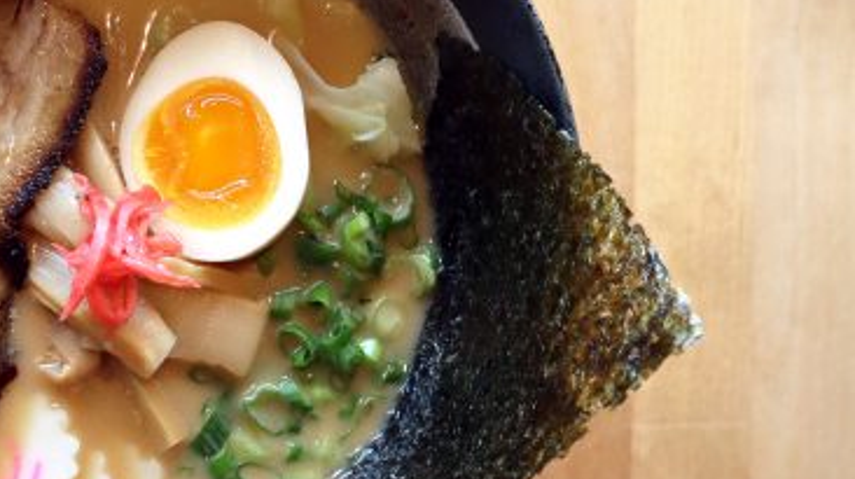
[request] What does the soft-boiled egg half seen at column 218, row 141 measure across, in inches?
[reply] 1.7
